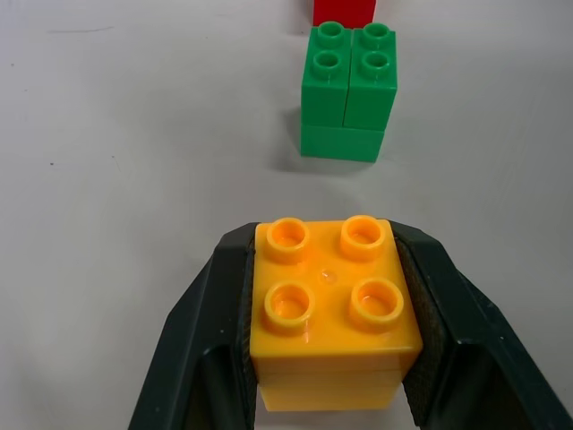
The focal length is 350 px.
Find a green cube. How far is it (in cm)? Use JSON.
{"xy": [327, 67], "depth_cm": 11.8}
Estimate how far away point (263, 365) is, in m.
0.067
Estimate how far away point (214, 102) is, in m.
0.166
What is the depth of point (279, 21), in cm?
19.8
